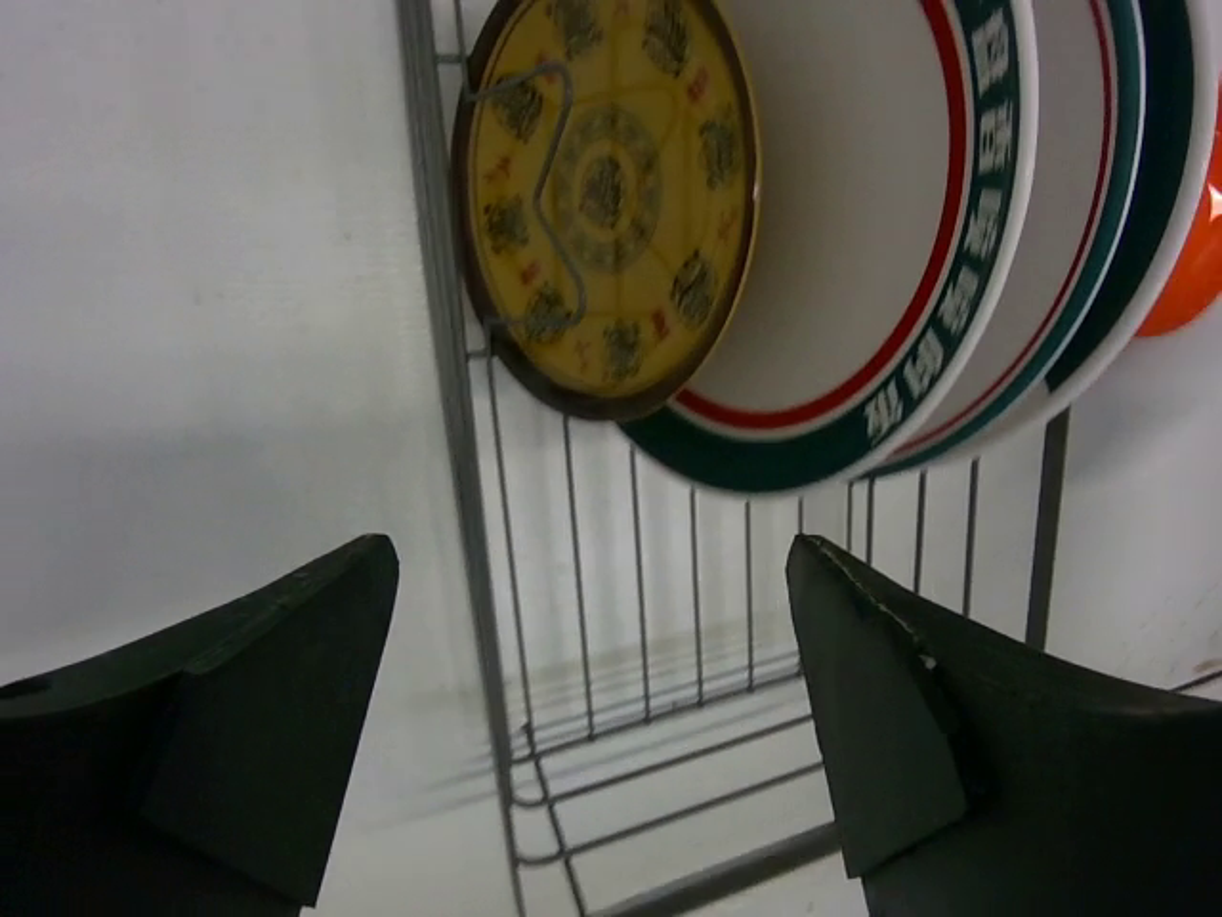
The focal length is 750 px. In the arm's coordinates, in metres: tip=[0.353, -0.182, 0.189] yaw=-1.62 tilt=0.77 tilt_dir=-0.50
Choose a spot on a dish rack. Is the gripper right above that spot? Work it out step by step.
Dish rack: pixel (642, 673)
Where the gripper would land: (433, 424)
Gap right in the picture ≈ 0.100 m
Gap up in the picture ≈ -0.136 m
Picture right, in the arm's axes = (cos(yaw), sin(yaw)) = (cos(-1.62), sin(-1.62)) = (-0.049, -0.999)
Picture up, in the arm's axes = (-sin(yaw), cos(yaw)) = (0.999, -0.049)
Move = gap right · picture right + gap up · picture up = 0.100 · (-0.049, -0.999) + (-0.136) · (0.999, -0.049) = (-0.141, -0.093) m
Goal = tip + move = (0.353, -0.182) + (-0.141, -0.093) = (0.212, -0.275) m
Length of the move = √((-0.141)² + (-0.093)²) = 0.169 m
Lined up (within 0.02 m)? 0.169 ≥ 0.02, so no
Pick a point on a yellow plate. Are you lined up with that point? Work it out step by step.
Yellow plate: pixel (652, 190)
Where the gripper would land: (433, 424)
Gap right in the picture ≈ 0.055 m
Gap up in the picture ≈ 0.083 m
Picture right, in the arm's axes = (cos(yaw), sin(yaw)) = (cos(-1.62), sin(-1.62)) = (-0.049, -0.999)
Picture up, in the arm's axes = (-sin(yaw), cos(yaw)) = (0.999, -0.049)
Move = gap right · picture right + gap up · picture up = 0.055 · (-0.049, -0.999) + 0.083 · (0.999, -0.049) = (0.080, -0.059) m
Goal = tip + move = (0.353, -0.182) + (0.080, -0.059) = (0.433, -0.241) m
Length of the move = √(0.080² + (-0.059)²) = 0.099 m
Lined up (within 0.02 m)? 0.099 ≥ 0.02, so no
